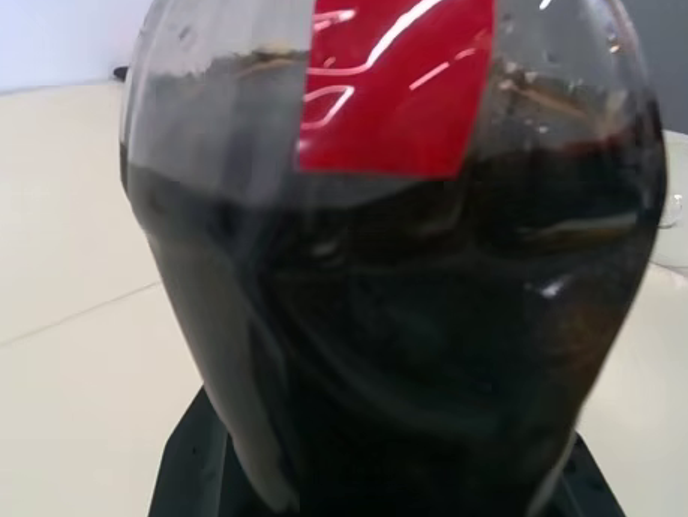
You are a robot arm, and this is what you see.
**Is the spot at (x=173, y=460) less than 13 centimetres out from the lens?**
Yes.

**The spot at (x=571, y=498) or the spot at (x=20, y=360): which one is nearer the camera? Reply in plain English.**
Of the spot at (x=571, y=498) and the spot at (x=20, y=360), nearest the camera position is the spot at (x=571, y=498).

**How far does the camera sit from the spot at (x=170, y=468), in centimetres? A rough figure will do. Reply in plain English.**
In camera coordinates, the spot at (x=170, y=468) has a depth of 7 centimetres.

